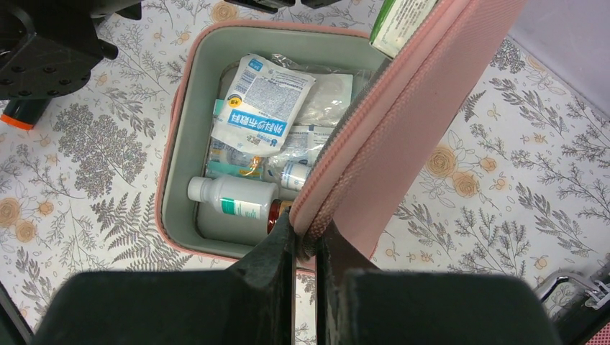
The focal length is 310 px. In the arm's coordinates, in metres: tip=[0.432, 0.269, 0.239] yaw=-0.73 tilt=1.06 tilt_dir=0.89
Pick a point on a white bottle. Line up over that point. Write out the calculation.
White bottle: pixel (240, 197)
Going straight down, the gripper lands at: (324, 225)
Error right in the picture ≈ -0.089 m
Error up in the picture ≈ 0.029 m
Picture right, in the arm's axes = (cos(yaw), sin(yaw)) = (cos(-0.73), sin(-0.73)) = (0.745, -0.667)
Picture up, in the arm's axes = (-sin(yaw), cos(yaw)) = (0.667, 0.745)
Move = error right × picture right + error up × picture up = -0.089 × (0.745, -0.667) + 0.029 × (0.667, 0.745) = (-0.047, 0.081) m
New position = tip + move = (0.432, 0.269) + (-0.047, 0.081) = (0.385, 0.350) m
Length of the move = √((-0.047)² + 0.081²) = 0.094 m
Lined up before the move (within 0.02 m)? 0.094 ≥ 0.02, so no
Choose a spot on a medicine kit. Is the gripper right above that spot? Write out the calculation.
Medicine kit: pixel (361, 168)
Going straight down, the gripper lands at: (324, 225)
Error right in the picture ≈ 0.023 m
Error up in the picture ≈ 0.011 m
Picture right, in the arm's axes = (cos(yaw), sin(yaw)) = (cos(-0.73), sin(-0.73)) = (0.745, -0.667)
Picture up, in the arm's axes = (-sin(yaw), cos(yaw)) = (0.667, 0.745)
Move = error right × picture right + error up × picture up = 0.023 × (0.745, -0.667) + 0.011 × (0.667, 0.745) = (0.024, -0.007) m
New position = tip + move = (0.432, 0.269) + (0.024, -0.007) = (0.456, 0.262) m
Length of the move = √(0.024² + (-0.007)²) = 0.025 m
Lined up (within 0.02 m)? 0.025 ≥ 0.02, so no
